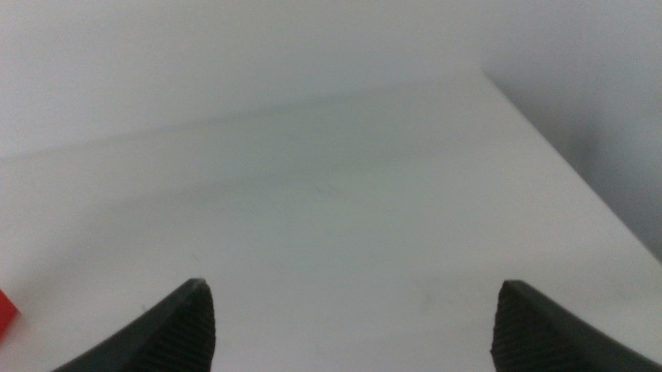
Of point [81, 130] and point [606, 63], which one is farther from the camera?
Point [81, 130].

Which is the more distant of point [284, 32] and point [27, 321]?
Point [284, 32].

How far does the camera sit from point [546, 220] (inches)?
Around 14.8 inches.

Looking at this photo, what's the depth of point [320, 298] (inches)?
Around 13.7 inches.

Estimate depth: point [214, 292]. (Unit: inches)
Around 14.7 inches.

